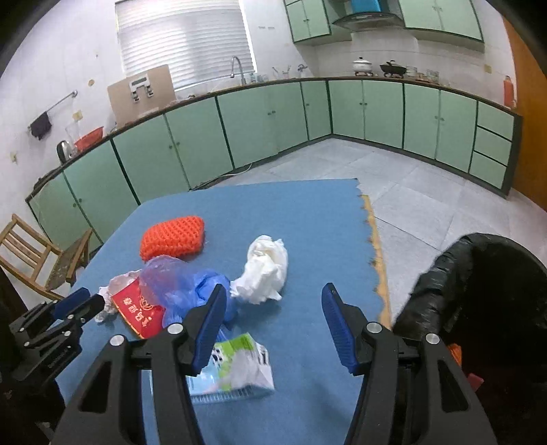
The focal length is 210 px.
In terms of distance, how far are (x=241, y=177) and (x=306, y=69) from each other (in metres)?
1.895

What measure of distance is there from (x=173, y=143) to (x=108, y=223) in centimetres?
78.9

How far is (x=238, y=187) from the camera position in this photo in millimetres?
432

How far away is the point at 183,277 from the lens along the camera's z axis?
0.175m

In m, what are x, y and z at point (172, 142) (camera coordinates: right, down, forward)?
(-0.755, -0.667, 1.316)

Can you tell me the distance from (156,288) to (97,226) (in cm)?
159.7

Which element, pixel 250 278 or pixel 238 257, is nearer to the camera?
pixel 250 278

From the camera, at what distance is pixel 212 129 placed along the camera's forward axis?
1463mm

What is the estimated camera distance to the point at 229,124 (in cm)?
151.7

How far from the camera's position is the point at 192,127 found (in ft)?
4.440

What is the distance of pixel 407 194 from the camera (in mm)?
1159

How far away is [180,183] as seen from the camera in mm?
1510

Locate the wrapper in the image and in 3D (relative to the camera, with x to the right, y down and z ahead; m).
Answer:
(239, 369), at (-0.027, 0.107, 0.138)

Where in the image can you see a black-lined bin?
[478,291]

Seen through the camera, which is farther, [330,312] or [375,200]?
[375,200]

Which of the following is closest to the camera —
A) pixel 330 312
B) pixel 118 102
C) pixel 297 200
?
pixel 330 312

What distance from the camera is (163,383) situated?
4.4 centimetres

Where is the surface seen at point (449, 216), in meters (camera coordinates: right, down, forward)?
(1.050, -0.100, 0.931)

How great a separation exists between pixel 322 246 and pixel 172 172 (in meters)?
1.517
